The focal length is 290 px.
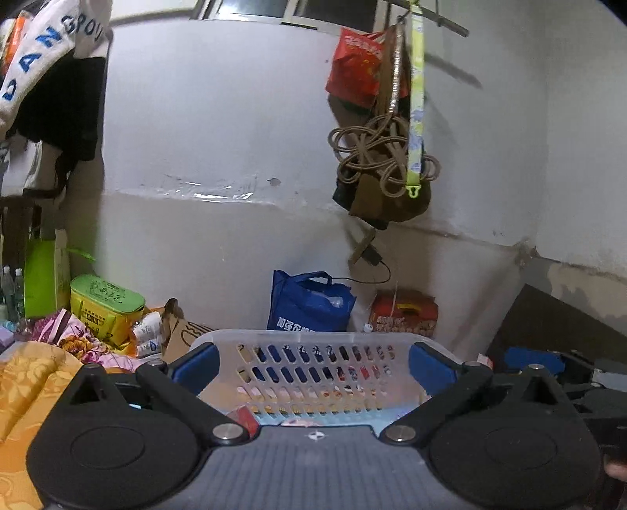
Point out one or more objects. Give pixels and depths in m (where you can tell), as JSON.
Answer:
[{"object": "blue tote bag", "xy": [309, 302], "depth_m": 0.870}, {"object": "translucent white plastic basket", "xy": [313, 341], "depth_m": 0.318}, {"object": "red gift box", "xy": [403, 314], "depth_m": 1.033}, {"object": "green paper bag", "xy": [43, 279]}, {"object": "green tin", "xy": [106, 302], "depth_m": 0.769}]

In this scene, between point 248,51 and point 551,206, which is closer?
point 248,51

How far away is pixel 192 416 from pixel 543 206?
1.525 m

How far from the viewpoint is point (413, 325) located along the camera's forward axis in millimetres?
1047

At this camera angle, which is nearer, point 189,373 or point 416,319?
point 189,373

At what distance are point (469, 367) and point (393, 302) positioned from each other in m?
0.961

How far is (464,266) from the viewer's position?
1.070m

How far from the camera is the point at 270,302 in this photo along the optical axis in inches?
39.25

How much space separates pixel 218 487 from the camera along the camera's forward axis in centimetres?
4.1

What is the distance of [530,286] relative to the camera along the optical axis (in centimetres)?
106.6

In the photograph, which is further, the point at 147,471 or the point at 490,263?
the point at 490,263

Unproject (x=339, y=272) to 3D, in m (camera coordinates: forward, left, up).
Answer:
(1.004, -0.092, 0.022)

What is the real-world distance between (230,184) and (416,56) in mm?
680

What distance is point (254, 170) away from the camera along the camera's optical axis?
874 mm

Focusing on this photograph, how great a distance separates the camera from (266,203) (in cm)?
90.8

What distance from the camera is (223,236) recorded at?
35.95 inches

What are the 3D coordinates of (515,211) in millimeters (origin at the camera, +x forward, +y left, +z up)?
(1036, -891, 296)

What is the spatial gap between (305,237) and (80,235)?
2.771 feet
